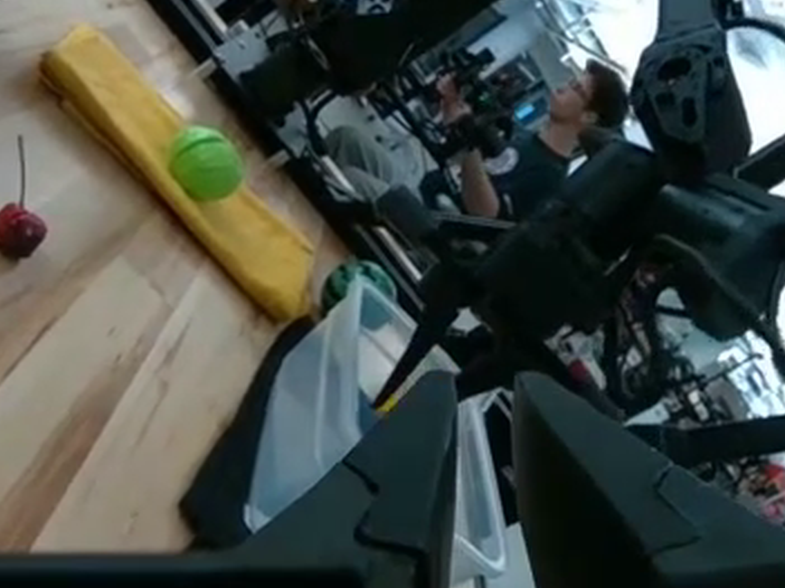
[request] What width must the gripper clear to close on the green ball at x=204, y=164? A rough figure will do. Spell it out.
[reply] two inches
